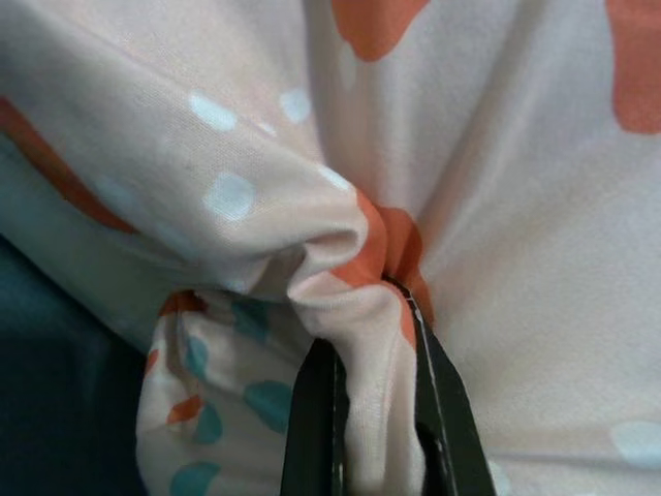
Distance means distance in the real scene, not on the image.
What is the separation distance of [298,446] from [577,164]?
68 mm

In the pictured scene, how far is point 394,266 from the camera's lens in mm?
90

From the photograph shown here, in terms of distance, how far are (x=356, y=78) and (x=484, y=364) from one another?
0.061m

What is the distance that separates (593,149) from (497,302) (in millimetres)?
33

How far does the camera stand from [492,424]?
8.3 cm

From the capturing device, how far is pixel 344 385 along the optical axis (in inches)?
2.82

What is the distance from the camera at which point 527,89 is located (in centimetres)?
7.4

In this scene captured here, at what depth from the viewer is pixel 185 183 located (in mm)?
67

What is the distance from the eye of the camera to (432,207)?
0.087 meters

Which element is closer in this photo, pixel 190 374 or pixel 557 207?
pixel 557 207

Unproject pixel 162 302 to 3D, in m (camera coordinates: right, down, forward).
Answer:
(-0.052, 0.017, 0.127)

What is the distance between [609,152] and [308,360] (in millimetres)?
65

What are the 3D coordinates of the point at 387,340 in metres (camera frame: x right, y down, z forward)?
(0.009, 0.016, 0.073)

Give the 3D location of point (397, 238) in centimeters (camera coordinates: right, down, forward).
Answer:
(1.3, -0.2, 8.9)

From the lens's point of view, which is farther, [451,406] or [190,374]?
[190,374]

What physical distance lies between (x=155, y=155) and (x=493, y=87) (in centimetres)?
6.0

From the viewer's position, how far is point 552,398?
82 millimetres

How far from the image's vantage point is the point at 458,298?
8.5 cm

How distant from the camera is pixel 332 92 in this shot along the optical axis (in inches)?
3.40

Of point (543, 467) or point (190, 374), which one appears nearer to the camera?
point (543, 467)

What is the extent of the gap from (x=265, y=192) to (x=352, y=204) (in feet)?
0.051
